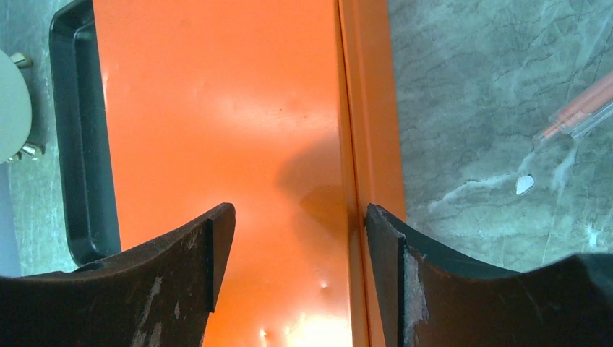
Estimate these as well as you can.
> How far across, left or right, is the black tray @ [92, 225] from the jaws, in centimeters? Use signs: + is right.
-31.5
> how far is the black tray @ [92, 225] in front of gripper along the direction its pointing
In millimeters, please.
149
